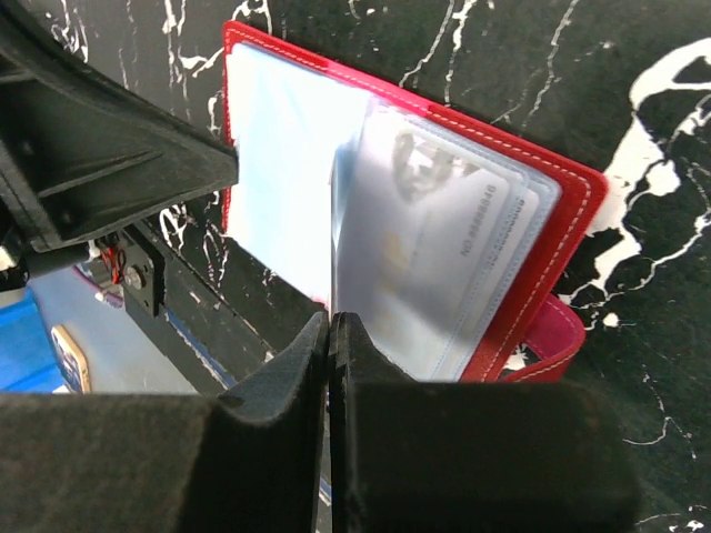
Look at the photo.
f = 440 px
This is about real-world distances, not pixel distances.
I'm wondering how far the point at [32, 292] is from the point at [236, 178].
Somewhere around 61.5 cm.

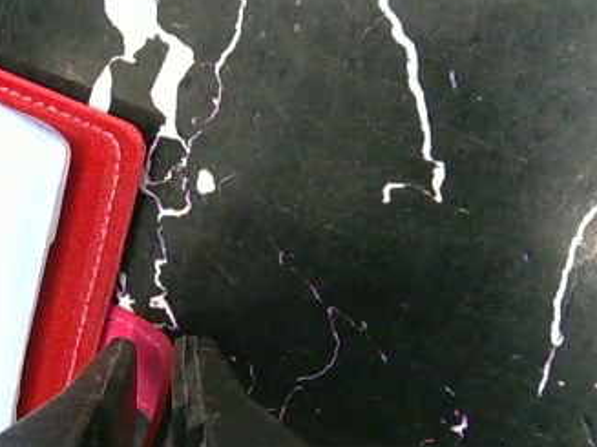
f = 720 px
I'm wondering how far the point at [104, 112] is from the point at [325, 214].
Somewhere around 4.8 cm.

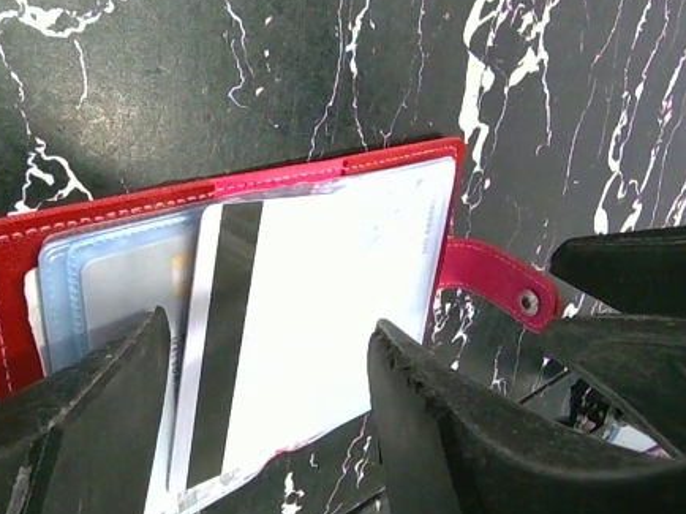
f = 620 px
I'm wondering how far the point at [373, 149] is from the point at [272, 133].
Somewhere around 4.2 cm.

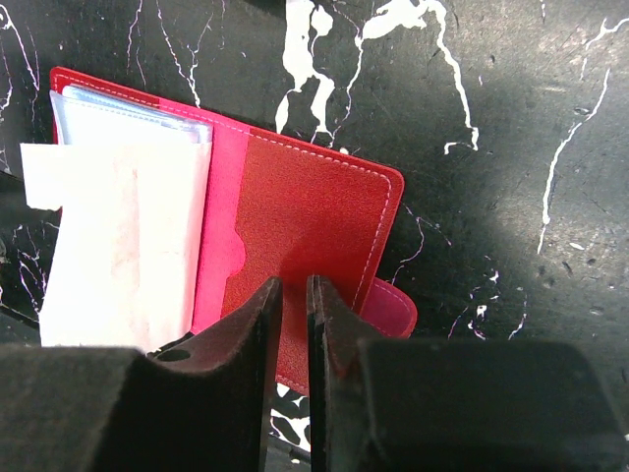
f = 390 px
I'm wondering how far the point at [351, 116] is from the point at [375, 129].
Somewhere around 1.0 cm.

